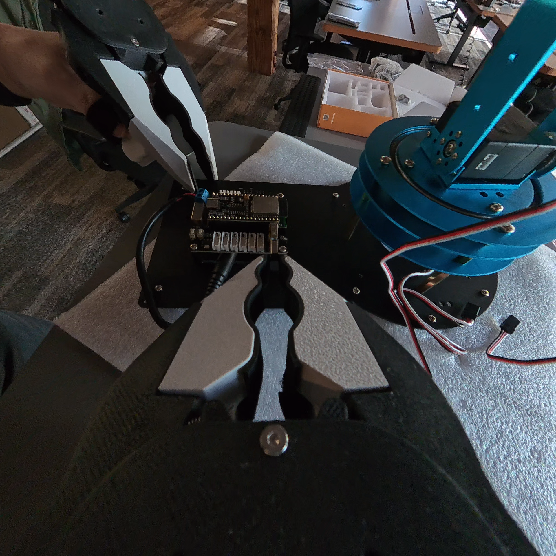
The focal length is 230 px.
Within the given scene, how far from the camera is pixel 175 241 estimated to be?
0.183 m

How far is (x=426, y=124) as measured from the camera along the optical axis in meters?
0.166

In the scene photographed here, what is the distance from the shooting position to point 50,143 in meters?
1.837

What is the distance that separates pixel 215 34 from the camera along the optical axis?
10.617ft

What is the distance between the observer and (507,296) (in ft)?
0.634

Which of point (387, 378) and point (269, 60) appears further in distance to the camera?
point (269, 60)

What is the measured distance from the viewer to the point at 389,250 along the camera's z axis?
196mm

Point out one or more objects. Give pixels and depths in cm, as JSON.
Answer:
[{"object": "orange box", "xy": [352, 120], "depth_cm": 90.3}, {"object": "small metal plug", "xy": [273, 237], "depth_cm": 15.4}, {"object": "blue terminal block", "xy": [202, 194], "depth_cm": 17.3}]

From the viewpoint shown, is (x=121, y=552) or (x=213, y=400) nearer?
(x=121, y=552)

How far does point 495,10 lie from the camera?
2276 mm

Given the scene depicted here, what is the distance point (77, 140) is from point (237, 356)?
169.1 cm

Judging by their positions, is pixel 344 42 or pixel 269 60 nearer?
pixel 344 42

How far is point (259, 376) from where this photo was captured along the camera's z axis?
14.4 centimetres

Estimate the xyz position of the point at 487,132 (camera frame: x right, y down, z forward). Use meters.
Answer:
(0.092, -0.064, 0.103)

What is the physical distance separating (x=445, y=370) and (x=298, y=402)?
0.103 m

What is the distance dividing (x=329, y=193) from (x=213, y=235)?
126 millimetres

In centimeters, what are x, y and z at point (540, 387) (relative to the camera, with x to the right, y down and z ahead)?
(17.8, 7.4, 15.8)

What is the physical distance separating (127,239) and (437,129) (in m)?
0.232
